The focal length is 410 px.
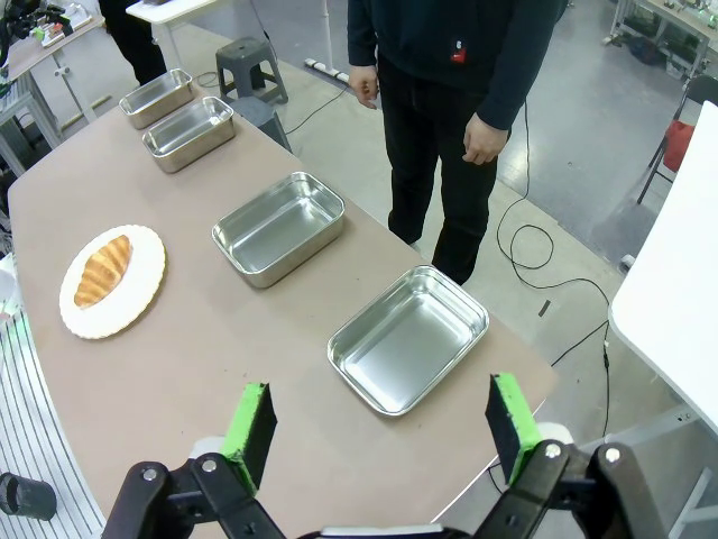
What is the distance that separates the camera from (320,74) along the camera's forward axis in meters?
2.56

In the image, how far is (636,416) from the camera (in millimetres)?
1218

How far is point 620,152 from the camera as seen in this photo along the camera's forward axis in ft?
6.56

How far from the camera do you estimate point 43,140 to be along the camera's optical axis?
2175 millimetres

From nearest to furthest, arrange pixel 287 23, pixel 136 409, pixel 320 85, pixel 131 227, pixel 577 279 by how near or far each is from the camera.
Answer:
pixel 136 409 → pixel 131 227 → pixel 577 279 → pixel 320 85 → pixel 287 23

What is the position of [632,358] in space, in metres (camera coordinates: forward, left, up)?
(1.340, -1.083, -0.323)

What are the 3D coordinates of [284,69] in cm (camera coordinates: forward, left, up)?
(263.4, 54.4, 150.2)

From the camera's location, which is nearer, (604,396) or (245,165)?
(245,165)

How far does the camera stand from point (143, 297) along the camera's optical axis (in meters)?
0.57

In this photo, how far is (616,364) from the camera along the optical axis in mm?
1335

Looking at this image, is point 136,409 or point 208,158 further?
point 208,158

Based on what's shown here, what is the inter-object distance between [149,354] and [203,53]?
327.7cm

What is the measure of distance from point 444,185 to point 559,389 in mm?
840

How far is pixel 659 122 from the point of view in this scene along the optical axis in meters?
2.18

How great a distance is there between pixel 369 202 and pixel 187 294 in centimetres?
138.6

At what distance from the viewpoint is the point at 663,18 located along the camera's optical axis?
2453mm

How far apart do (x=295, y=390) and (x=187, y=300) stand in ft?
0.74

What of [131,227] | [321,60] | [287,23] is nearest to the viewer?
[131,227]

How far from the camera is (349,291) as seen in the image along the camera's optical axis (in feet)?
1.89

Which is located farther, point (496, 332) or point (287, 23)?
point (287, 23)

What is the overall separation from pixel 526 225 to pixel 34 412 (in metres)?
1.88

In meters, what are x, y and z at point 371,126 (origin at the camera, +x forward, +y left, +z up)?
(2.202, -0.069, 0.859)

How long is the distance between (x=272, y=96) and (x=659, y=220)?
228.2 centimetres
